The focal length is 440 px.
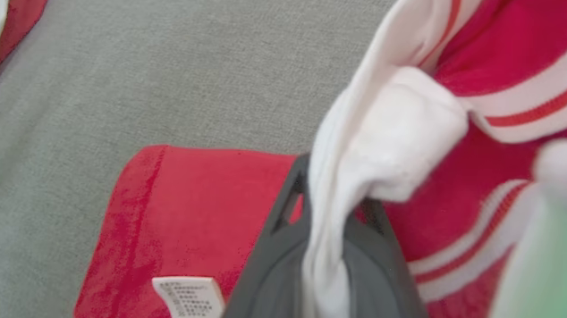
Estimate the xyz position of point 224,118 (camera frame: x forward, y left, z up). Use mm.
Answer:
(267, 35, 25)

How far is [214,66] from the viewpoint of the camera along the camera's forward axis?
29.5 centimetres

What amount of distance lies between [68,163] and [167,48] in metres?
0.102

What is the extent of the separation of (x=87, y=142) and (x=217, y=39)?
110 millimetres

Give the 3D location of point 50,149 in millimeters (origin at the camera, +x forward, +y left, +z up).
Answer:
(320, 160, 8)

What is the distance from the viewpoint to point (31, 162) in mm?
323

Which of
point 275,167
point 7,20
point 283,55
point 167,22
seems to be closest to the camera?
point 275,167

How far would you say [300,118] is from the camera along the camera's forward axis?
0.802ft

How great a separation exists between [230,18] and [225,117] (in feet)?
0.296

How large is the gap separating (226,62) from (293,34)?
1.91 inches

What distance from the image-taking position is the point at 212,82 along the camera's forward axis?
28.7 centimetres

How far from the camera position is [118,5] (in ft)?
1.279

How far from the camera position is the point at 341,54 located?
10.03 inches

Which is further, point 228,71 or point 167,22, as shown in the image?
point 167,22

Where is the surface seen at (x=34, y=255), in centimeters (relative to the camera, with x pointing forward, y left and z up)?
(28.3, 14.6, -5.6)

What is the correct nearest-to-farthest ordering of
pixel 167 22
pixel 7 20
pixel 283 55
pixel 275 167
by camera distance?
pixel 275 167
pixel 283 55
pixel 167 22
pixel 7 20

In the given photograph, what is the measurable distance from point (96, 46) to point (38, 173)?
116 mm

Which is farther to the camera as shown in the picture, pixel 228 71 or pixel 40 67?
pixel 40 67

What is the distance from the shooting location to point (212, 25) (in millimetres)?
320

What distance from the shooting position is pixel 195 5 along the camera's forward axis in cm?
34.2

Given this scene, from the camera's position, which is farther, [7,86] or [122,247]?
[7,86]

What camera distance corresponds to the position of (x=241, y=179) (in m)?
0.228

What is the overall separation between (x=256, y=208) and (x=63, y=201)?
0.145 meters
